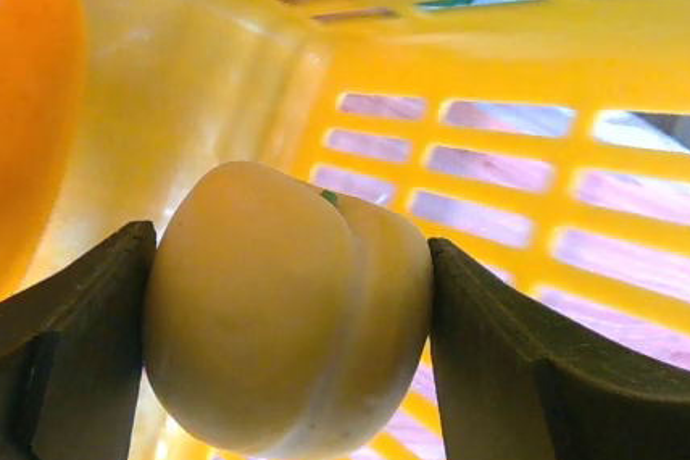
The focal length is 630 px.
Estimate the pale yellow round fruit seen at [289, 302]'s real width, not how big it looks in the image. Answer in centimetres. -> 5.3 centimeters.
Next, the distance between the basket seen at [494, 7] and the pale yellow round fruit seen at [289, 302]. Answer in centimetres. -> 10.1 centimeters.
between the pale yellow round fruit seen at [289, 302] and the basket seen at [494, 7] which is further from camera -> The basket.
